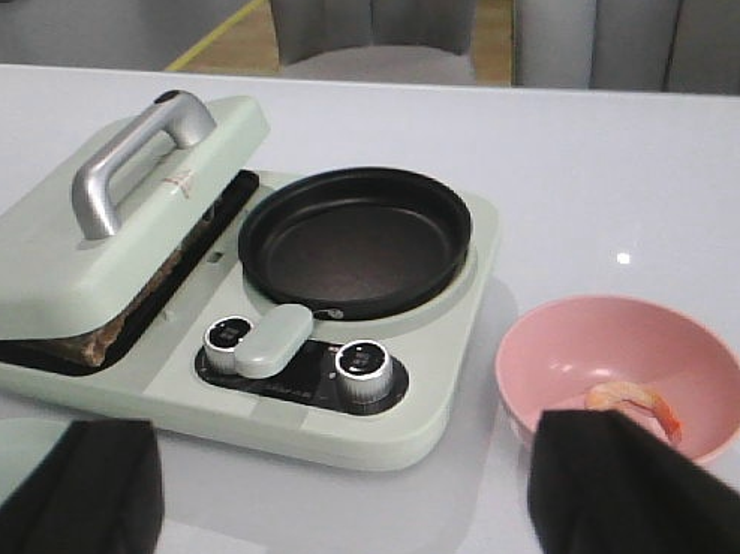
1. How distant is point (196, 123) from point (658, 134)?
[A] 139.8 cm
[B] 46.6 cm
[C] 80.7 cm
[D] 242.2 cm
[B]
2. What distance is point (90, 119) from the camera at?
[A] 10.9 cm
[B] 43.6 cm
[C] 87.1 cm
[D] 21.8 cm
[C]
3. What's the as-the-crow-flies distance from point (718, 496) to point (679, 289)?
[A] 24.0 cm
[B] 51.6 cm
[B]
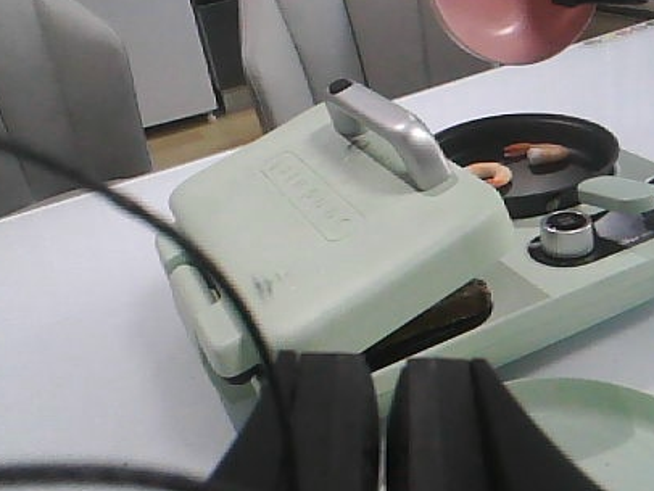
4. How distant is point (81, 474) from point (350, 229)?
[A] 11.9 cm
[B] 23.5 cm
[B]
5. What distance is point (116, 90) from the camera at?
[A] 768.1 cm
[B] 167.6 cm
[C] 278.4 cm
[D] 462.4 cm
[B]
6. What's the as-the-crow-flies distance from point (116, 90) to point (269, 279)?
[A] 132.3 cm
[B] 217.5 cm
[A]
